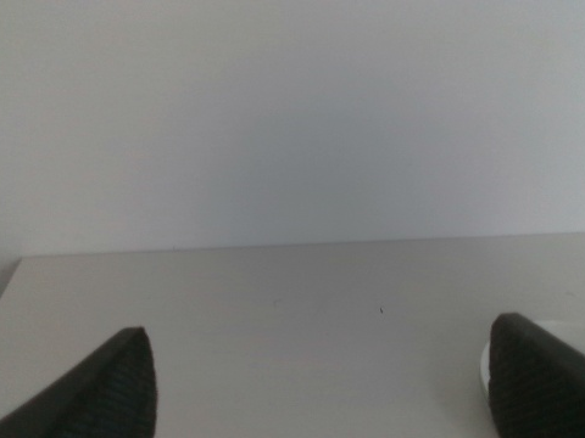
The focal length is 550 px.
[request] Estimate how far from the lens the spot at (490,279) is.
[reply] 674 millimeters
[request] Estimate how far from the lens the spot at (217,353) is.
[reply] 546 millimeters
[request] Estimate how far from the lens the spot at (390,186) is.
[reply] 683 millimeters
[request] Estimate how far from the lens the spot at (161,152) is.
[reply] 637 millimeters
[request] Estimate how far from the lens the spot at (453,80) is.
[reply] 630 millimeters
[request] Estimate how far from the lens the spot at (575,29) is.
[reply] 618 millimeters
